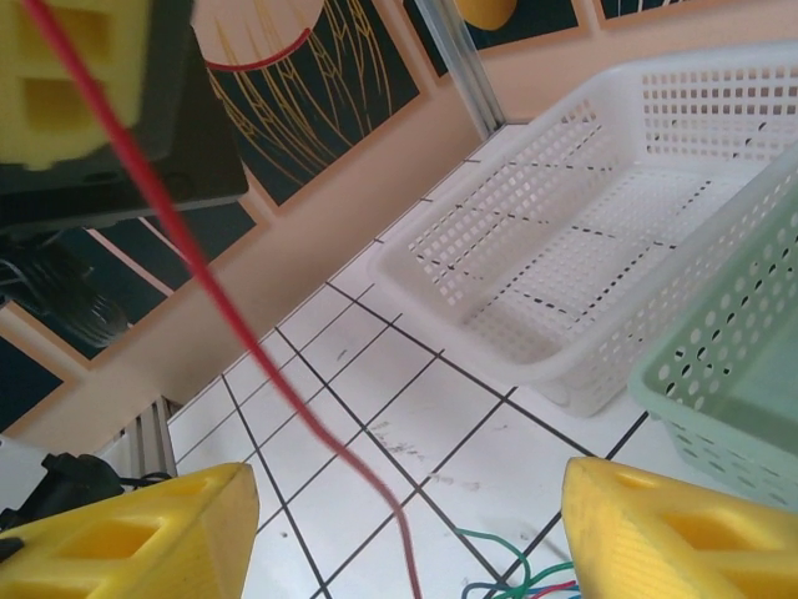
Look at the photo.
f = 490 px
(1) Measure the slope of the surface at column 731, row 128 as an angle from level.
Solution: approximately 79 deg
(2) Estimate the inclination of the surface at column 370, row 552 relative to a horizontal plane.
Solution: approximately 0 deg
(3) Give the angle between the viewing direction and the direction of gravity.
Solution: approximately 59 deg
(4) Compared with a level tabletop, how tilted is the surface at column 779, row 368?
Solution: approximately 3 deg
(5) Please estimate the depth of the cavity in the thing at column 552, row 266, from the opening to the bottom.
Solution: approximately 10.1 centimetres
